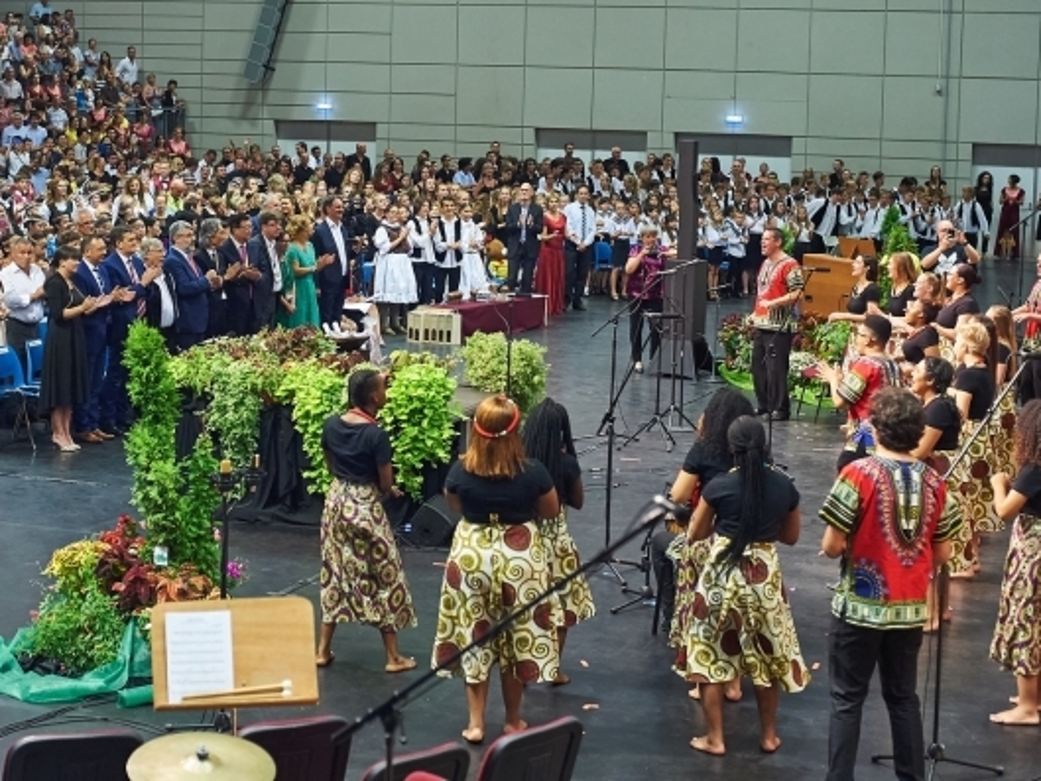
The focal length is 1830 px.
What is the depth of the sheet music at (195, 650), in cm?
591.8
